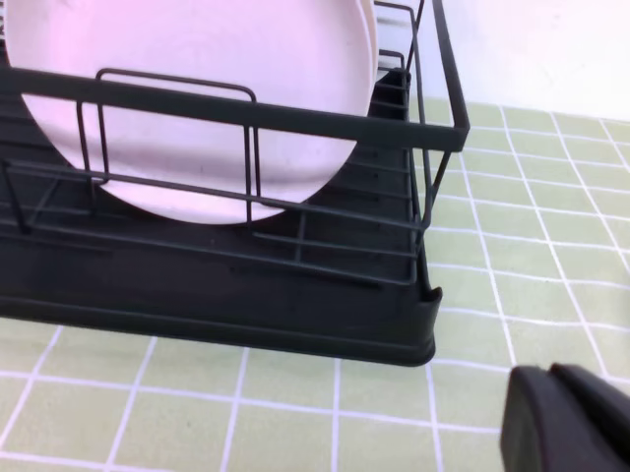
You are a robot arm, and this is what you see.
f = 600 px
Say the depth of the spot at pixel (456, 357). Tell me briefly. 37.5 centimetres, roughly.
Depth of the shelf at (296, 314) from the viewer? Tell me briefly. Around 36.7 centimetres.
depth from camera for the spot at pixel (417, 307)
Tell me briefly. The depth is 37.3 centimetres.
What depth does the camera see the spot at pixel (89, 390) at? Tell me briefly. Roughly 32.1 centimetres from the viewpoint.
